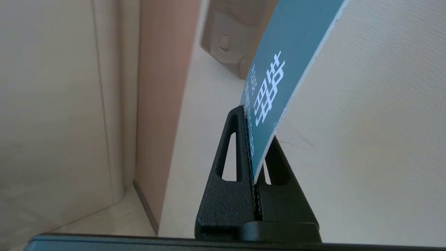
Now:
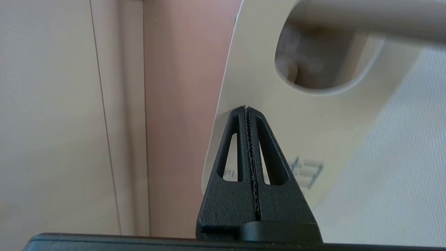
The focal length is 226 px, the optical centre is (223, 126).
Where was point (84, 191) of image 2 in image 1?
[72, 84]
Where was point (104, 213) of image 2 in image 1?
[92, 111]
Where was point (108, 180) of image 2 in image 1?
[97, 79]
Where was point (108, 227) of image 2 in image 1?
[96, 126]
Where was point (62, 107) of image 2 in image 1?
out of view
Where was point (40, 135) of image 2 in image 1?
[26, 10]
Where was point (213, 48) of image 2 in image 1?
out of view
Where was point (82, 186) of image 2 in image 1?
[71, 78]
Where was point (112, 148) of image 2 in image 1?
[102, 46]
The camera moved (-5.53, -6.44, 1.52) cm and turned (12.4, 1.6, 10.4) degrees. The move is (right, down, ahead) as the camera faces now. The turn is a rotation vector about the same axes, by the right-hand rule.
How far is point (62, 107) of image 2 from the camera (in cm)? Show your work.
Match in image 1: out of view, so can't triangulate
Depth ≈ 39.4 cm
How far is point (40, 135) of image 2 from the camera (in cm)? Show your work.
Match in image 1: (26, 10)
Lens distortion: small
Corrected for the turn = (26, 10) rotated by (-12.4, -1.6, -10.4) degrees = (15, 99)
Parallax in y = 99 - 135 = -36 px
Pixels from centre = 99 - 126 = -27 px
Depth = (focal length * move down - pixels from centre * move ahead) / parallax = (226 * (-6.44) - (-27) * 1.52) / (-36) = (-1455.44 - (-41.04)) / (-36) = -1414.4 / (-36) = 39.3 cm
